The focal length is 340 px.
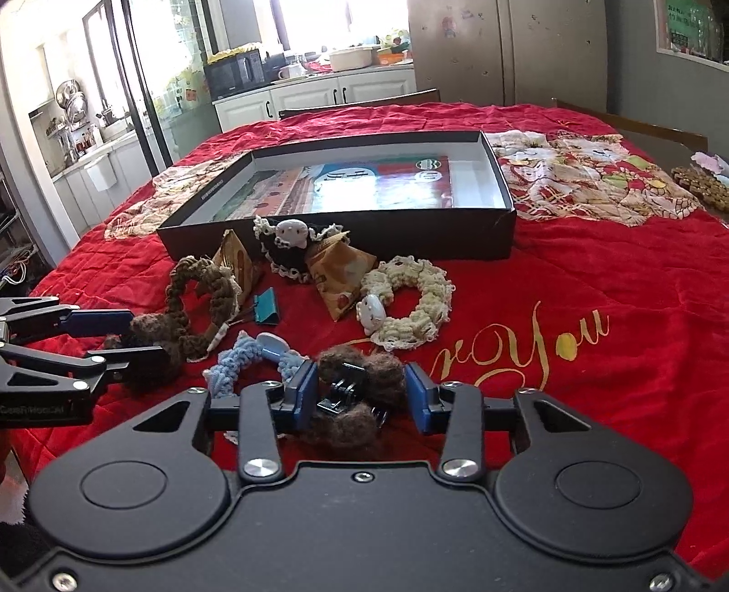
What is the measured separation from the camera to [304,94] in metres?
1.767

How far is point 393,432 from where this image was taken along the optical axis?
14.6 cm

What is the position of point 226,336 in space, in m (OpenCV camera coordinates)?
(-0.093, 0.034, 0.216)

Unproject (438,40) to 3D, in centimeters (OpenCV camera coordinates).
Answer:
(32.5, -105.6, 115.0)

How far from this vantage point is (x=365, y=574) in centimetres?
3.3

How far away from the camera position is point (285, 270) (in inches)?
10.00

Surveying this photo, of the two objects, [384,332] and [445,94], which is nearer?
[384,332]

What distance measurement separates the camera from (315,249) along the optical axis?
22.8 centimetres

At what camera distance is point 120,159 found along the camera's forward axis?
2.112 meters

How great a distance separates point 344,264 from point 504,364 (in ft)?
0.367

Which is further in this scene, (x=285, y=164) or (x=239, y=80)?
(x=239, y=80)

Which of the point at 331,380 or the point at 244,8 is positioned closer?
the point at 331,380

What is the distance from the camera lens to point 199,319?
0.767ft

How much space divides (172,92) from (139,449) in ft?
8.080

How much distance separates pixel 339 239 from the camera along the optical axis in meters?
0.202

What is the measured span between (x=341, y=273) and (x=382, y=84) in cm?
182.0

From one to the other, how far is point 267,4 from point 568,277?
104.01 inches

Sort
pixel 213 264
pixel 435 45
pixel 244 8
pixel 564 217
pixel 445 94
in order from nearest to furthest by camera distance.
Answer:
pixel 213 264
pixel 564 217
pixel 435 45
pixel 445 94
pixel 244 8

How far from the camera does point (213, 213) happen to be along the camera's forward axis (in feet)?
1.219

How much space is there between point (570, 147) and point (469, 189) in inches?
9.50

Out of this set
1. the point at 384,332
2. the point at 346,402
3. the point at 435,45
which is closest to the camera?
the point at 346,402

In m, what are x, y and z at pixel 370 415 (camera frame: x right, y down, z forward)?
(0.003, 0.047, 0.119)

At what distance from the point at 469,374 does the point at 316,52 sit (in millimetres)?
2389
